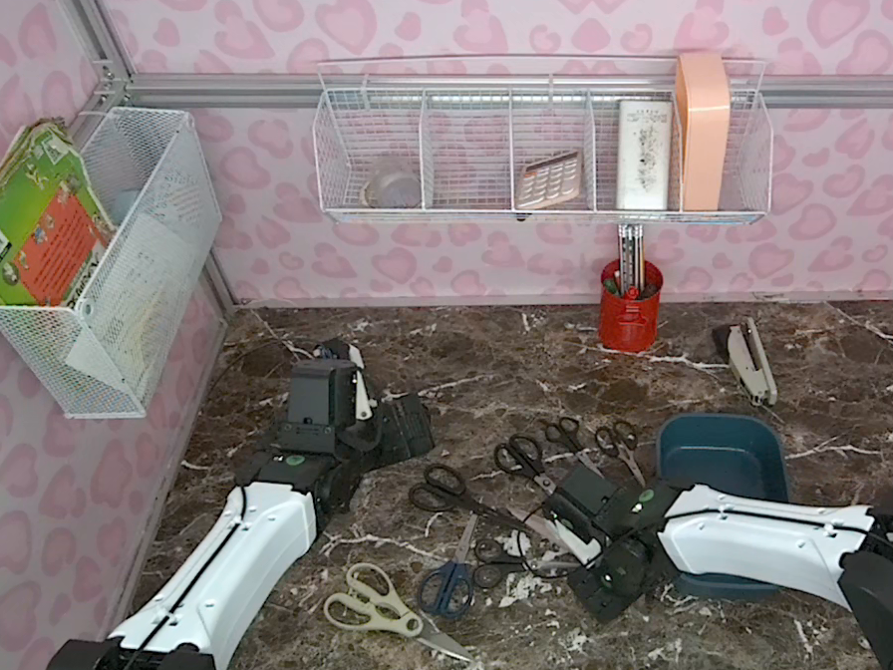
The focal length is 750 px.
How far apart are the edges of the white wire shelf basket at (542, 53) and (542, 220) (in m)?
0.234
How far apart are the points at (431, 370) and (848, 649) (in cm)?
68.3
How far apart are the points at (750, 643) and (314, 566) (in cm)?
54.2
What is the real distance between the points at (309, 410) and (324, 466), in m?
0.066
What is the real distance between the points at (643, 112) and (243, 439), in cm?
71.1
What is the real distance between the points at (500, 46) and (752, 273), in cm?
55.7
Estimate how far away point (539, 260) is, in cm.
121.2
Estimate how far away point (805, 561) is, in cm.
53.6
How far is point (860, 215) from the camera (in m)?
1.151
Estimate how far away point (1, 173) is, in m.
0.688
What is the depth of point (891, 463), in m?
1.032
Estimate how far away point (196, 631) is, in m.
0.459
